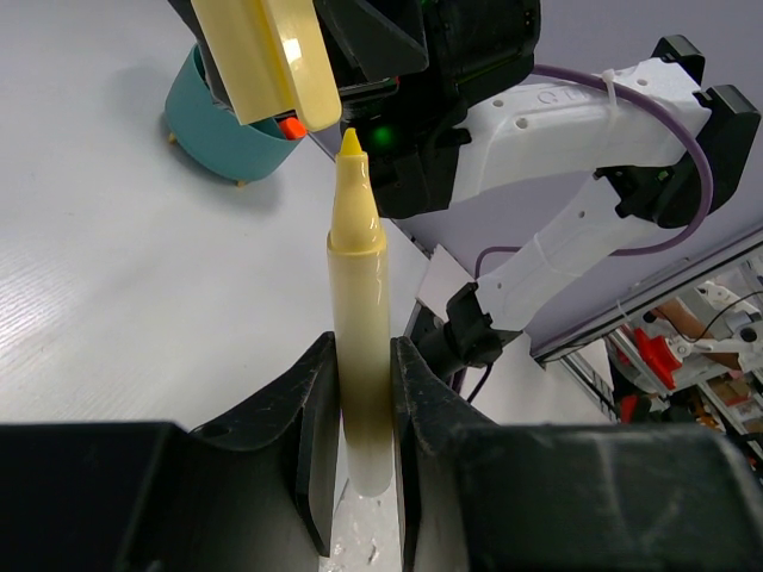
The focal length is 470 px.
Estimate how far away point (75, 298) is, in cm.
36.1
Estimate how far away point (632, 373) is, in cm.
145.8
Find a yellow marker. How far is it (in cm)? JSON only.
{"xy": [355, 237], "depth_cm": 10.8}
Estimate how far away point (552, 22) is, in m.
0.610
